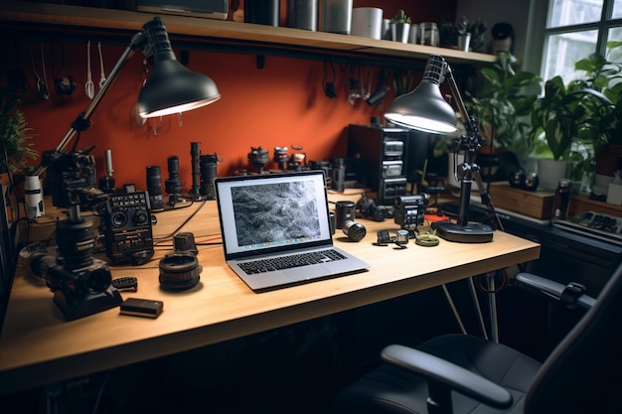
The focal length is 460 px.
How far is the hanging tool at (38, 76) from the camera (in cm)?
181.5
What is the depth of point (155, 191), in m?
1.905
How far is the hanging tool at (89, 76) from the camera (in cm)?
190.5
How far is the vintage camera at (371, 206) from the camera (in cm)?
220.9
